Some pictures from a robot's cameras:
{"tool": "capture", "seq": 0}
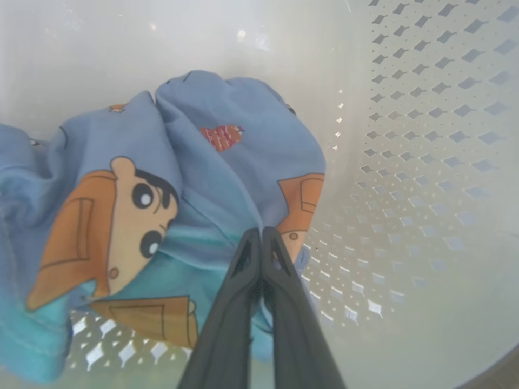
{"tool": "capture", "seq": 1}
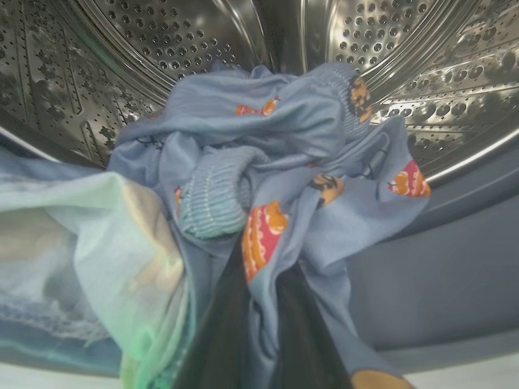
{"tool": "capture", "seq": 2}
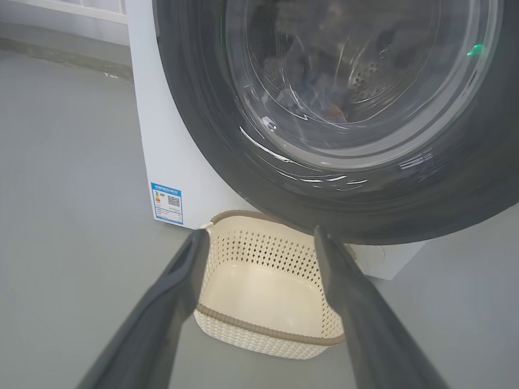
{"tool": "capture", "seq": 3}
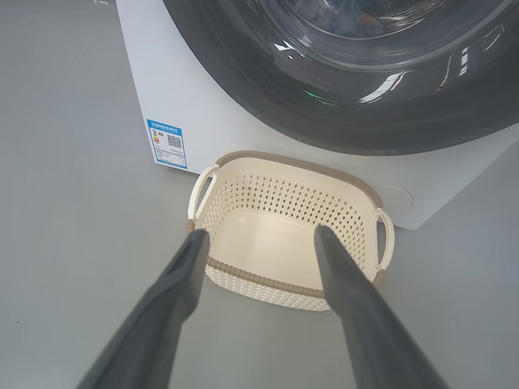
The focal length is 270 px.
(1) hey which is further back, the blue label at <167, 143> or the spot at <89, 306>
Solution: blue label at <167, 143>
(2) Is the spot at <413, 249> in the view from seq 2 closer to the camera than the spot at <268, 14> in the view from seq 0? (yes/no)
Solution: No.
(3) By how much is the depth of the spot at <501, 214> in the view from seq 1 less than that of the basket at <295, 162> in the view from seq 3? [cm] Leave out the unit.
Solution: 37.7
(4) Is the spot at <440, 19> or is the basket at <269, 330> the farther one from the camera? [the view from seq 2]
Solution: basket at <269, 330>
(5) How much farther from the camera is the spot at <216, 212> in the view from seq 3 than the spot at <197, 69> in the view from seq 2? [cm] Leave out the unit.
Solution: 10.9
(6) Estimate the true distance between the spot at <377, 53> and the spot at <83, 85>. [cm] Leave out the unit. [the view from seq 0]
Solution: 19.3
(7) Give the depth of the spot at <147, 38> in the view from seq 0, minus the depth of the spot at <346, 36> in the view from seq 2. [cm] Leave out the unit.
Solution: -17.2
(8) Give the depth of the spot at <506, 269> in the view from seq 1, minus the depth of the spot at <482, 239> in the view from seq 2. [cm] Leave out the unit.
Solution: -72.3
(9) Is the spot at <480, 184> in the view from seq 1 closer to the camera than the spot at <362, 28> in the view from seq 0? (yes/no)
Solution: Yes.
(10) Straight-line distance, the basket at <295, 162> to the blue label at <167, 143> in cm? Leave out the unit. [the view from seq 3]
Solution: 25.0
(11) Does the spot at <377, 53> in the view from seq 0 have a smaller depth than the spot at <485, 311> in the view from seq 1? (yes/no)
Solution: No.
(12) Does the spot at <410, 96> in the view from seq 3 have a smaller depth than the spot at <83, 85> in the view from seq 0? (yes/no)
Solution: No.
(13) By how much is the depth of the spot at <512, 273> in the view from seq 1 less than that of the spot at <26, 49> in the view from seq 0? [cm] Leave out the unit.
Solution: 7.6
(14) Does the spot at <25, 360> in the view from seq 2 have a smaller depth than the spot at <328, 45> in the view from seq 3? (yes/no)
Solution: No.
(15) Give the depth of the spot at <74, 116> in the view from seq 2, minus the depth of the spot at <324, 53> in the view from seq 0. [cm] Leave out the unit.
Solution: 69.9
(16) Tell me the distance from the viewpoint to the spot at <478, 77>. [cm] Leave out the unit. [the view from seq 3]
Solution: 27.4
